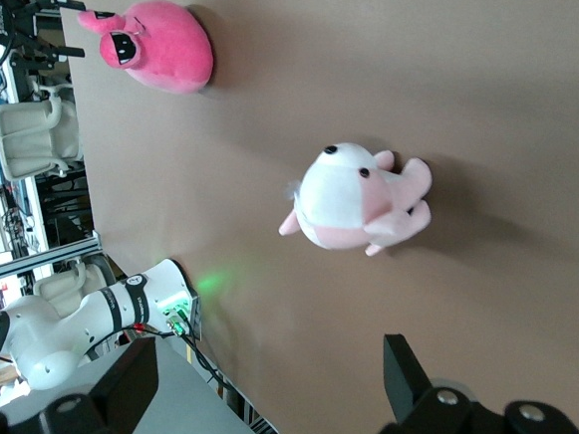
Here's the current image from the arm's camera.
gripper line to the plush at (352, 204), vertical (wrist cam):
3.1 cm up
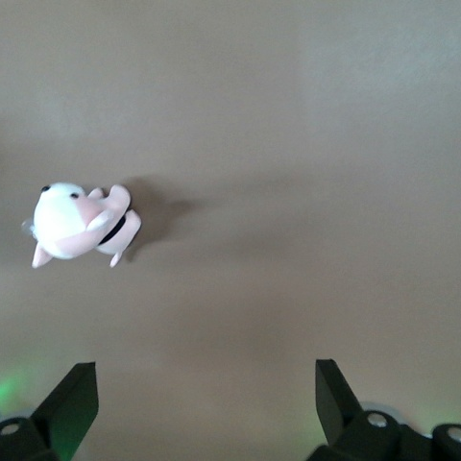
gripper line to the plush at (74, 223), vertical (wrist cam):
2.8 cm up
